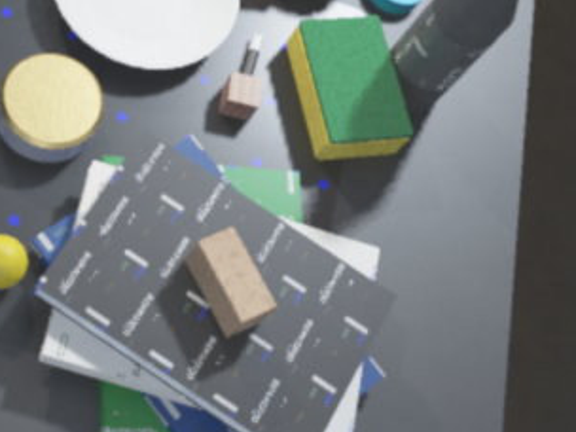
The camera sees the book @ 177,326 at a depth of 101.4 cm.
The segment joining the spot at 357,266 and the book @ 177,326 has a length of 16.6 cm.
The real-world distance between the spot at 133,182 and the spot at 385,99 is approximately 24.3 cm.
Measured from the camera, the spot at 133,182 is 104.5 cm away.
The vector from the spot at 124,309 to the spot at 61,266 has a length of 5.6 cm.
